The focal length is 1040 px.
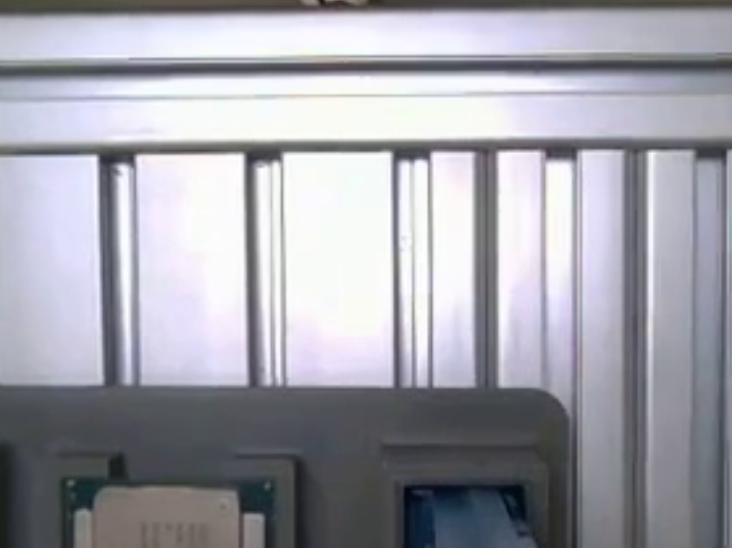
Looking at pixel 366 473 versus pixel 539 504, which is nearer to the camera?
pixel 539 504

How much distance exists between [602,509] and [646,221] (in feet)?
0.258

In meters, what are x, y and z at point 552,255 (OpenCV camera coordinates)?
(0.050, -0.005, 0.277)

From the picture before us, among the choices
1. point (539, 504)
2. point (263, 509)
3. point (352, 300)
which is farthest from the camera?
point (352, 300)

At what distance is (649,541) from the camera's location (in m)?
0.270

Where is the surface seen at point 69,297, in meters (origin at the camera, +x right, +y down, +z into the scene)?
(-0.079, 0.007, 0.283)

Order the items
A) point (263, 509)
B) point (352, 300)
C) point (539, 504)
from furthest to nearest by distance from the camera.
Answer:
point (352, 300) > point (263, 509) > point (539, 504)

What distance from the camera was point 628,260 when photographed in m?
0.276

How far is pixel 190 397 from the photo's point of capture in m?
0.273

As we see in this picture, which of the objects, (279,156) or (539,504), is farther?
(279,156)

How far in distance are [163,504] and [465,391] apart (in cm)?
8.2

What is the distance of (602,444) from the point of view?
0.273 m

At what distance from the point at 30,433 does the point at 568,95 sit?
0.552ft

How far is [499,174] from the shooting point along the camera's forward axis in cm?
28.0

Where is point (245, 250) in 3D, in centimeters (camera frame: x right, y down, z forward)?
(-3.2, -0.6, 28.2)

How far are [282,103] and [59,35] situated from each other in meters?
0.062

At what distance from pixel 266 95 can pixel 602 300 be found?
0.105m

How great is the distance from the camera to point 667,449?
27.2cm

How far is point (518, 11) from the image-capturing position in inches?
11.02

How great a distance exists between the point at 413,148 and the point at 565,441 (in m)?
0.088

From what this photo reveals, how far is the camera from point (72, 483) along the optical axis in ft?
0.864

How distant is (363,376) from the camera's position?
0.910ft
